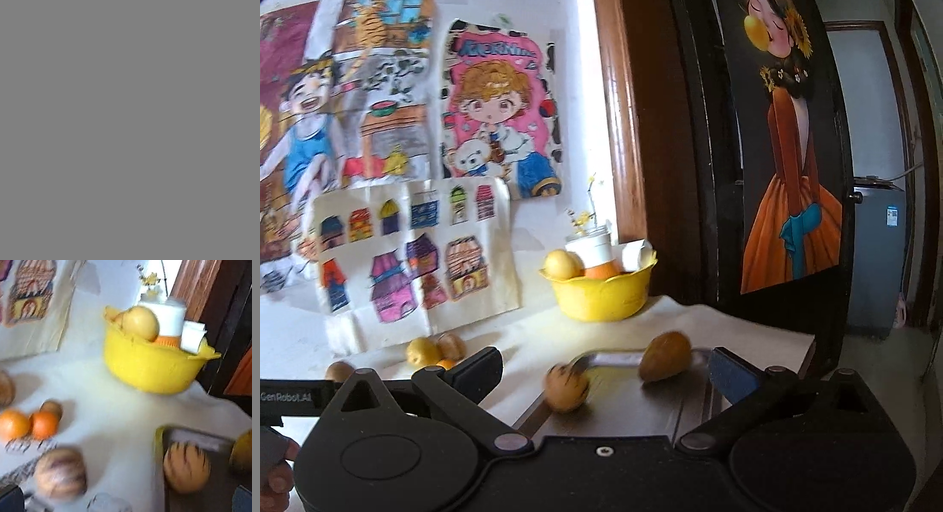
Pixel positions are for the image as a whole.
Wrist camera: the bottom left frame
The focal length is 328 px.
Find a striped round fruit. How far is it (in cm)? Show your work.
Location: (186, 468)
Endpoints: (186, 442), (186, 494)
Span in the image = 494 - 442 = 52 px
Physical span ≈ 5.5 cm
Depth = focal length * physical span / span in the image = 328 * 5.5 / 52 = 34.7 cm
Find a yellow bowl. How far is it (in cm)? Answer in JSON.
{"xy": [157, 364], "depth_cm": 50.2}
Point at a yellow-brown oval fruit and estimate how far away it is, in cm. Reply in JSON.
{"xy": [251, 448], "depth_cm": 40.4}
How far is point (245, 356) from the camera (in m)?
0.942
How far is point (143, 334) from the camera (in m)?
0.478
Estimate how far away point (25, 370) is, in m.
0.481
